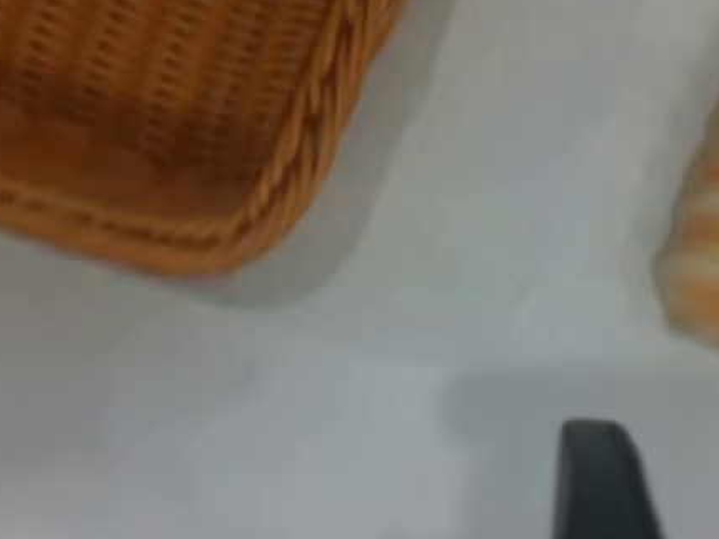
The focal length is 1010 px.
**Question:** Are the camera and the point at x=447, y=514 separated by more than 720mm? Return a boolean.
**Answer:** False

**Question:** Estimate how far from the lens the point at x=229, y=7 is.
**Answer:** Close to 365mm.

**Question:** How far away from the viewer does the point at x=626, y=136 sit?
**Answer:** Maybe 357mm.

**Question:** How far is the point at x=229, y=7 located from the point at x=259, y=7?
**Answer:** It comes to 11mm.

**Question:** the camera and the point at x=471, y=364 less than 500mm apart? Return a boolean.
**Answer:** True

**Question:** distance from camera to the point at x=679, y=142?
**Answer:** It's 356mm away.

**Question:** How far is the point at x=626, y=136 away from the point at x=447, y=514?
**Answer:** Best guess: 146mm.

